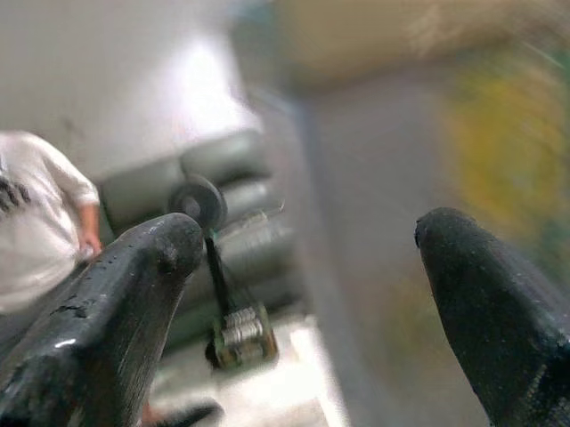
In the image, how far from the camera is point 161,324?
81mm

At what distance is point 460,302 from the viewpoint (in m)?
0.078

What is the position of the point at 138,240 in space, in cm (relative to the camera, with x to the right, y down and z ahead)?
(-3.2, 0.6, 7.8)

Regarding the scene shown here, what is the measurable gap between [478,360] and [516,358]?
0.42 inches

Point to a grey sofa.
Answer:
[251, 196]

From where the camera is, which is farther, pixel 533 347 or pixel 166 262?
pixel 166 262

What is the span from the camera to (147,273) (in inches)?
2.83

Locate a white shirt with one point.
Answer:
(36, 223)

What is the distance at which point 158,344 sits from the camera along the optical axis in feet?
0.264

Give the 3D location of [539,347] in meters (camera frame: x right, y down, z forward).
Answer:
(0.042, 0.022, 0.057)

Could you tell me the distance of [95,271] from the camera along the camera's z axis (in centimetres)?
6.6

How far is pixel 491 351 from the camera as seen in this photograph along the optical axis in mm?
69

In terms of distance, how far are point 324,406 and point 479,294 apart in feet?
3.316

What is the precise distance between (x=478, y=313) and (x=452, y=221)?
0.078ft

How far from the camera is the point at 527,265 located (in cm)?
6.7

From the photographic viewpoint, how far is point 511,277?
6.5 centimetres
